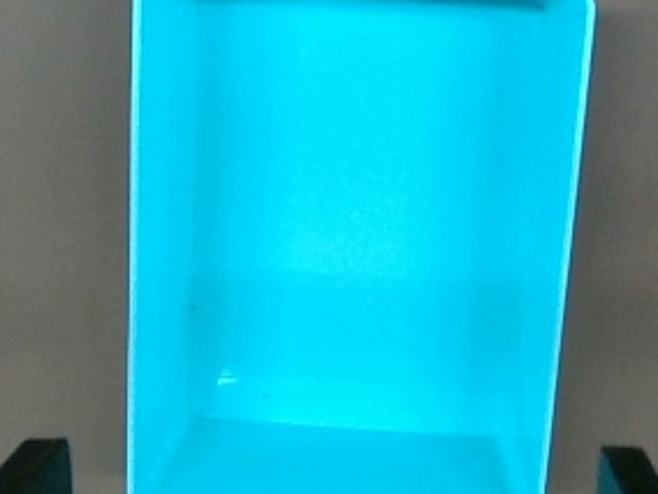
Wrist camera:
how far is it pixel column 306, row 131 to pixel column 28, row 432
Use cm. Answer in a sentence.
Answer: The direct distance between pixel column 306, row 131 and pixel column 28, row 432 works out to 27.2 centimetres.
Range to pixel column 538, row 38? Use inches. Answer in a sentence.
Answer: From where the picture was taken, pixel column 538, row 38 is about 20.2 inches away.
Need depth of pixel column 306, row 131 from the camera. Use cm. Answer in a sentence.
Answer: Pixel column 306, row 131 is at a depth of 54.3 centimetres.
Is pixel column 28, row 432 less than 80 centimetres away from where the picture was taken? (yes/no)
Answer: yes
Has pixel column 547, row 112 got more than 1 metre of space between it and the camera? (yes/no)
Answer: no
